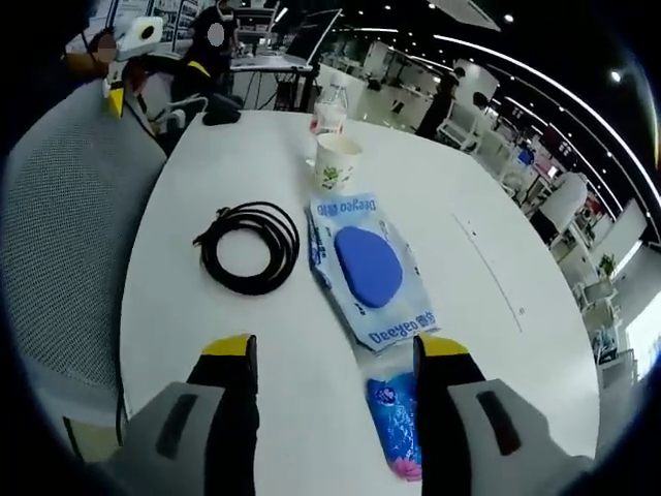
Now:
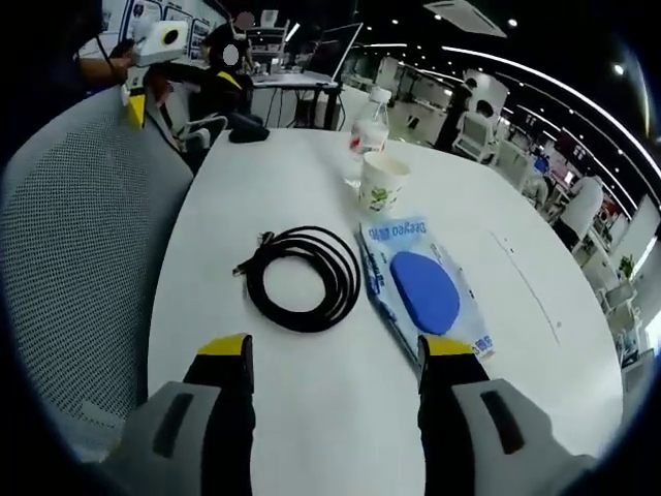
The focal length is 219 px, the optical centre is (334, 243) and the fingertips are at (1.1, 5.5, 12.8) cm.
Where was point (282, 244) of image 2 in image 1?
[236, 217]
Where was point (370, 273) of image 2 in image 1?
[313, 245]
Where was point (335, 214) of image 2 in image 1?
[290, 191]
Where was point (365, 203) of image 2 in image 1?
[318, 181]
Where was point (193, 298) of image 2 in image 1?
[159, 267]
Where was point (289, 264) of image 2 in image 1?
[241, 236]
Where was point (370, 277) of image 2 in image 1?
[312, 249]
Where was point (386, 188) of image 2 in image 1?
[337, 167]
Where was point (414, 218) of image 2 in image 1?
[363, 196]
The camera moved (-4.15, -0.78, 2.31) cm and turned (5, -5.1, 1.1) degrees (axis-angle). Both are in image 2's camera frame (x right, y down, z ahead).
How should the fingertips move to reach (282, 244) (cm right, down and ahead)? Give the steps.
Same point in image 1: (236, 217)
Lens distortion: too large to triangulate
Estimated depth ≈ 23.6 cm
Right of the camera ≈ -5.8 cm
Down from the camera ≈ 0.1 cm
Offset = (right, down, depth) − fingertips = (-5.8, 0.1, 23.6) − (1.1, 5.5, 12.8) = (-6.9, -5.4, 10.8) cm
Would closing now pinch that exact spot? no
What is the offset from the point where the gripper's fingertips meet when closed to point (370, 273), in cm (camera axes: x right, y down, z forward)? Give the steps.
Same point in image 1: (313, 245)
Lens distortion: small
Without the rotation = (313, 245) rotated by (-5, 5.1, -1.1) degrees = (333, 264)
Disparity in x = 333 − 370 = -37 px
Pixels from centre = 333 − 334 = -1 px
Depth = (focal length × move right − pixels from centre × move ahead) / disparity = (219 × (-4.15) − (-1) × 2.31) / (-37) = (-908.85 − (-2.31)) / (-37) = -906.54 / (-37) = 24.5 cm
Right of the camera = (x − centre x) × depth / focal length = (370 − 334) × 24.5 / 219 = 4.0 cm
Down from the camera = (y − centre y) × depth / focal length = (273 − 243) × 24.5 / 219 = 3.4 cm
Offset = (right, down, depth) − fingertips = (4.0, 3.4, 24.5) − (1.1, 5.5, 12.8) = (2.9, -2.1, 11.7) cm
Would closing now pinch that exact spot? no
